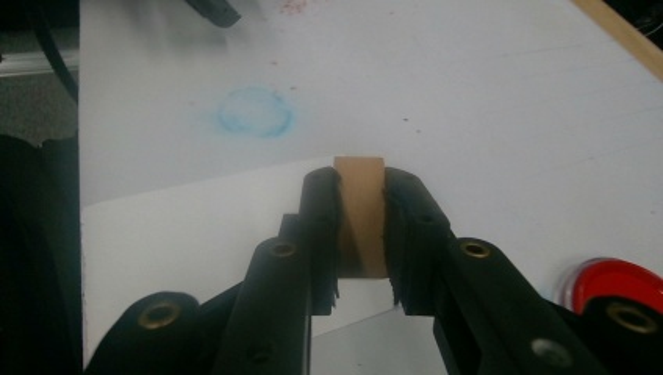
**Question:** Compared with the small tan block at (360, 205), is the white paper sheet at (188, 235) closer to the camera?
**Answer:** no

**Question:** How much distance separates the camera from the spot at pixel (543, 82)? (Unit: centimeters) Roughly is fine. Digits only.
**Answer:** 30

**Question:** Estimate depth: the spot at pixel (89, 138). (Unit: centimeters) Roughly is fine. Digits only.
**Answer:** 20

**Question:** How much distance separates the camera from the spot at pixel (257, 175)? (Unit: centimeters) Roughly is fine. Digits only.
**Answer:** 20

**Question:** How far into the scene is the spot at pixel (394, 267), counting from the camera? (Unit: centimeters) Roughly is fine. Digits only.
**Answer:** 9

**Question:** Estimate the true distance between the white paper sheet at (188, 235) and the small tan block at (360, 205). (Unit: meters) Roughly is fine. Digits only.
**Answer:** 0.12

